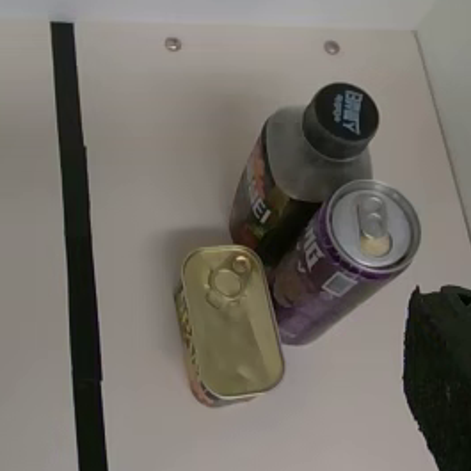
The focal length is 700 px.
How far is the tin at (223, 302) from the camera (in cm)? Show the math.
Physical size ≈ 10.2 cm
Edges: (213, 247), (241, 401)
Size in the image = √((241 − 213)² + (401 − 247)²) = 157 px
Distance = focal length × physical size ÷ size in the image = 700 × 10.2 ÷ 157 = 45.5 cm
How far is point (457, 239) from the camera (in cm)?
56.3
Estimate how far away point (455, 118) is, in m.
0.58
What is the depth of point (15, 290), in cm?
47.6
